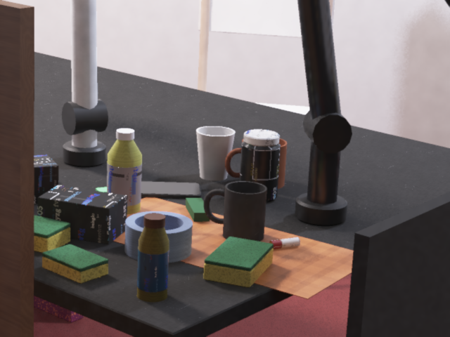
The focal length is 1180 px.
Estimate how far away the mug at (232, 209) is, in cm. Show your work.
Physical size ~ 10.5 cm
Edge pixels: (204, 208), (265, 212)
Size in the image = sqrt((265 - 204)**2 + (212 - 208)**2) = 61 px
Depth = focal length * physical size / size in the image = 1180 * 10.5 / 61 = 203.1 cm
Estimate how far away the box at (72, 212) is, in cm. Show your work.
Physical size ~ 14.1 cm
Edge pixels: (38, 207), (125, 221)
Size in the image = sqrt((125 - 38)**2 + (221 - 207)**2) = 88 px
Depth = focal length * physical size / size in the image = 1180 * 14.1 / 88 = 189.1 cm
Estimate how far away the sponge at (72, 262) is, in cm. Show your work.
Physical size ~ 9.8 cm
Edge pixels: (45, 251), (104, 275)
Size in the image = sqrt((104 - 45)**2 + (275 - 251)**2) = 64 px
Depth = focal length * physical size / size in the image = 1180 * 9.8 / 64 = 180.7 cm
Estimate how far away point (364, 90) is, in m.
4.903
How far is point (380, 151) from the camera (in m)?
2.481
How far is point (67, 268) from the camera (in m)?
1.724
